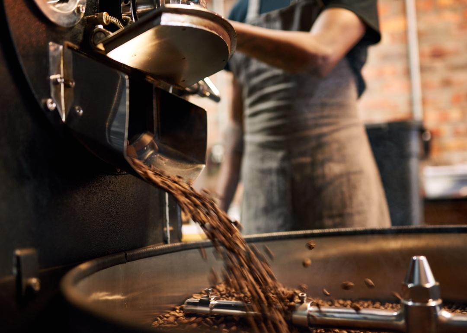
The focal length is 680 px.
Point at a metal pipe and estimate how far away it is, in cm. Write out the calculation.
Location: (218, 308)
Edges: (184, 304), (260, 314)
Size in pixels = sqrt((260 - 184)^2 + (314 - 304)^2) = 77 px
Actual size: about 12.1 cm
Distance = focal length * actual size / size in pixels = 680 * 12.1 / 77 = 106.9 cm
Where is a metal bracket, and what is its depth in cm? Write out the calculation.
Location: (60, 78)
Edges: (58, 44), (64, 121)
Size in pixels = sqrt((64 - 58)^2 + (121 - 44)^2) = 77 px
Actual size: about 10.9 cm
Distance = focal length * actual size / size in pixels = 680 * 10.9 / 77 = 96.3 cm
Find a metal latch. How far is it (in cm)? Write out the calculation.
Location: (26, 273)
Edges: (25, 248), (27, 297)
Size in pixels = sqrt((27 - 25)^2 + (297 - 248)^2) = 49 px
Actual size: about 6.6 cm
Distance = focal length * actual size / size in pixels = 680 * 6.6 / 49 = 91.6 cm
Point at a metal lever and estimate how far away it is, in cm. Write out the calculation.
Location: (205, 89)
Edges: (185, 88), (220, 94)
Size in pixels = sqrt((220 - 185)^2 + (94 - 88)^2) = 36 px
Actual size: about 6.7 cm
Distance = focal length * actual size / size in pixels = 680 * 6.7 / 36 = 126.6 cm
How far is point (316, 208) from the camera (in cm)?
188.4
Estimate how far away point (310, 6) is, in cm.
191.9
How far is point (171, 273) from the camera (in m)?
1.179
